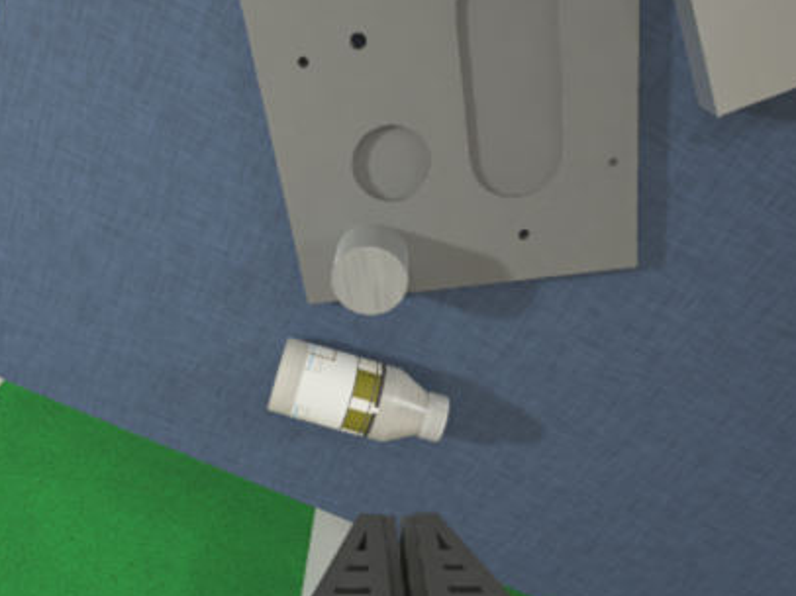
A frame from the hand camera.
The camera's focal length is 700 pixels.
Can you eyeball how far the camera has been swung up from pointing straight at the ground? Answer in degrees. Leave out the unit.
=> 29
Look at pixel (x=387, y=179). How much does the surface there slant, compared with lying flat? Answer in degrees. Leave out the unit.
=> 0
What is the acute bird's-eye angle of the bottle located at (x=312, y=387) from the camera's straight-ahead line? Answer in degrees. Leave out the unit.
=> 74
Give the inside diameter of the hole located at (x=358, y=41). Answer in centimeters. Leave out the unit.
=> 0.9
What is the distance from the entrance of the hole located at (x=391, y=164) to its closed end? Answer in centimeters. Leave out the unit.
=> 0.5
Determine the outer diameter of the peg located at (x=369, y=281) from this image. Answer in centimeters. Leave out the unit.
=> 4.3
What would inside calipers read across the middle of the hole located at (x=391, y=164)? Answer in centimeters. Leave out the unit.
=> 4.5
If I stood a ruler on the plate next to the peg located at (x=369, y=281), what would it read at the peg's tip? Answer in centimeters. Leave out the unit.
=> 3.4
